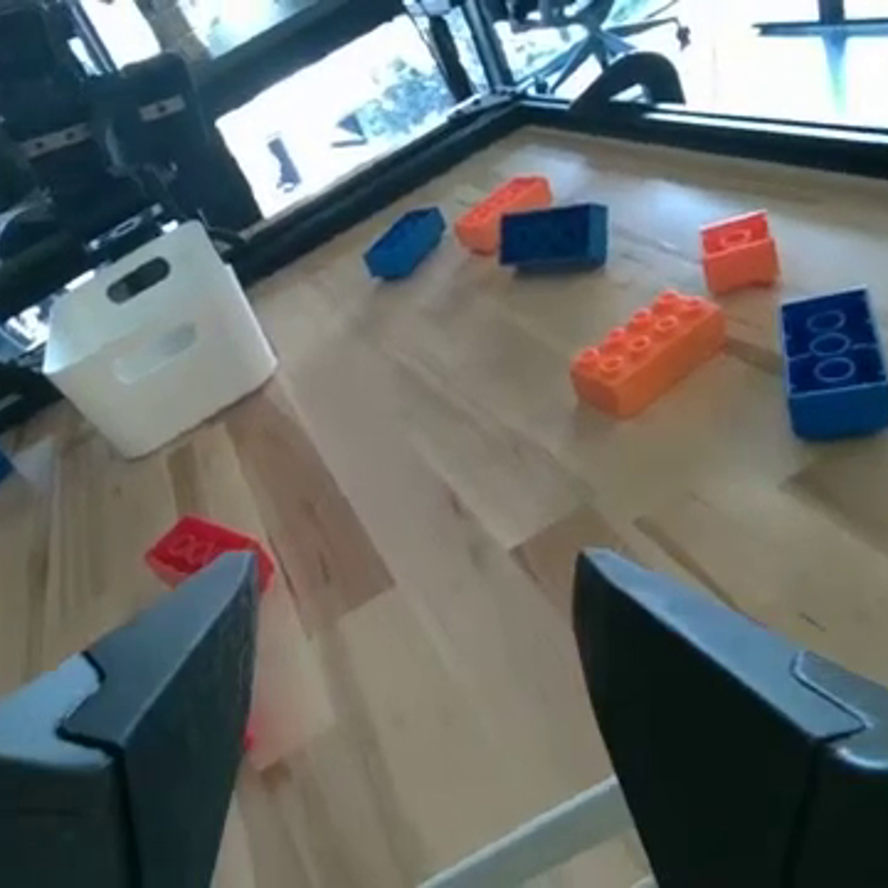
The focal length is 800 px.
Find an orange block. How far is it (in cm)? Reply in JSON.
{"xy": [669, 336], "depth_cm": 35.2}
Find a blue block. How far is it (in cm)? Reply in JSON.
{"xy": [834, 361], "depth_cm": 29.3}
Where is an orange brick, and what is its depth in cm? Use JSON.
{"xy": [741, 262], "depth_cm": 38.1}
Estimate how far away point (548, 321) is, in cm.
44.9
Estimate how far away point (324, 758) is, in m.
0.286
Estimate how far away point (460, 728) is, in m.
0.272
